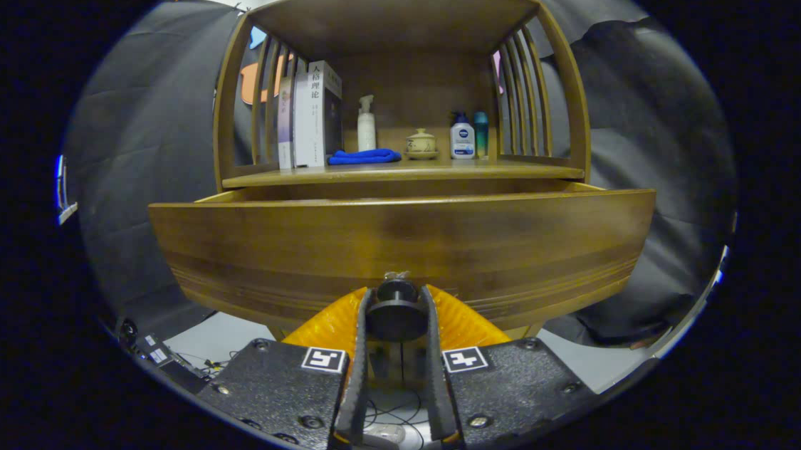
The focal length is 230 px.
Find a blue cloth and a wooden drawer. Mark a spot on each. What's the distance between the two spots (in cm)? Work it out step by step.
Blue cloth: at (380, 154), depth ≈ 46.0 cm
Wooden drawer: at (525, 243), depth ≈ 13.5 cm
Gap in the image plane ≈ 18.9 cm
Depth gap = 46.0 - 13.5 = 32.5 cm
Total distance = sqrt(gap in the image plane^2 + depth gap^2) = sqrt(18.9^2 + 32.5^2) = 37.6 cm
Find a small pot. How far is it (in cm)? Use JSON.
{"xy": [421, 142], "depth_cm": 51.0}
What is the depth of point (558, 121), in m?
0.71
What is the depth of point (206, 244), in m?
0.14
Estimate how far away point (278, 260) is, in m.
0.14
